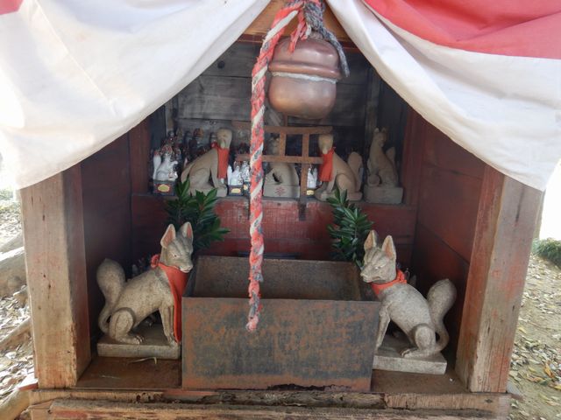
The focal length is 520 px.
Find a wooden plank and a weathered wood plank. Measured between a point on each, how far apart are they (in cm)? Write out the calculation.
Wooden plank: at (314, 399), depth ≈ 122.2 cm
Weathered wood plank: at (496, 280), depth ≈ 120.1 cm
Difference in the image plane ≈ 50.7 cm
Depth difference = 122.2 - 120.1 = 2.1 cm
Total distance = √(difference in the image plane² + depth difference²) = √(50.7² + 2.1²) = 50.7 cm
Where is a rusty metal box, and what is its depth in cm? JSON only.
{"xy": [287, 328], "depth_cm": 119.3}
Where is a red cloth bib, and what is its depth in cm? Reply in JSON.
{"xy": [176, 290], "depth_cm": 131.6}
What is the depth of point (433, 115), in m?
1.031
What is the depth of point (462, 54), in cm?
99.4
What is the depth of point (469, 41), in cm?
98.7
